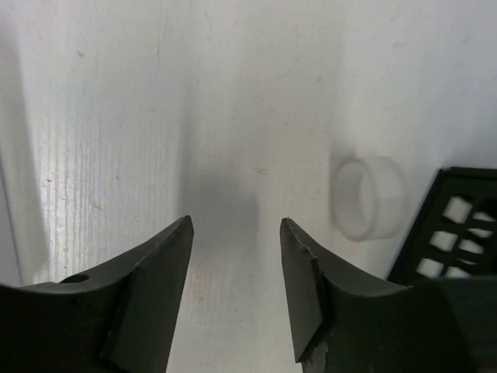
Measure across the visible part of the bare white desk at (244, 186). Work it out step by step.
Actual span ≈ 26.5 cm
Endpoints: (6, 186), (428, 186)
Apparent span = 428 - 6 = 422 px
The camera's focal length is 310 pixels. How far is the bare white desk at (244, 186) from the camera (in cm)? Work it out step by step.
Depth = focal length × actual span / apparent span = 310 × 26.5 / 422 = 19.5 cm
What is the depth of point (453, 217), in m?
0.200
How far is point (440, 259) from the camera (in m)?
0.194
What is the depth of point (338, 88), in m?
0.196
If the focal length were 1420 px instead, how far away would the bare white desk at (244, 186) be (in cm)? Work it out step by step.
Depth = focal length × actual span / apparent span = 1420 × 26.5 / 422 = 89.2 cm
